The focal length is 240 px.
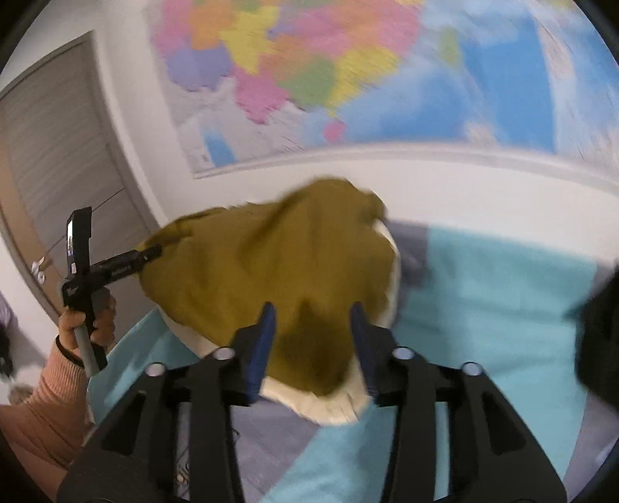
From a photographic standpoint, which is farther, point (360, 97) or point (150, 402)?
point (360, 97)

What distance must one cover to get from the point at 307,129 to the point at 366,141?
131mm

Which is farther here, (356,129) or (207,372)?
(356,129)

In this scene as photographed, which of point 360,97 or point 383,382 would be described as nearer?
point 383,382

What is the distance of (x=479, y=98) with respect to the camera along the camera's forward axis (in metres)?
0.204

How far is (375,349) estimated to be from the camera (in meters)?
0.084

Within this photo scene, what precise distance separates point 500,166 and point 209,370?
0.409m

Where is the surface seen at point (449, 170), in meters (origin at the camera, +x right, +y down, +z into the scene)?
(0.229, -0.139, 0.318)

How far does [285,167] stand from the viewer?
0.552 metres

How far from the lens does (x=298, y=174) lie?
0.543 m

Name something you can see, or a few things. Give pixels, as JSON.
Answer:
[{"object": "grey door", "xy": [58, 163]}, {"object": "garment", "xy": [270, 263]}, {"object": "light blue sheet", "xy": [483, 309]}]

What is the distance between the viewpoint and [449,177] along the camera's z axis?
1.074 ft

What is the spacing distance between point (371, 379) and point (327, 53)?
1.407 ft

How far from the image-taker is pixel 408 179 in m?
0.382

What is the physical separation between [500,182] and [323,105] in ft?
1.087

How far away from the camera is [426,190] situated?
374 mm

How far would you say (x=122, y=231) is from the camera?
1180 millimetres

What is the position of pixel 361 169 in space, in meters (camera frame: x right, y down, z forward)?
(0.103, -0.166, 0.432)
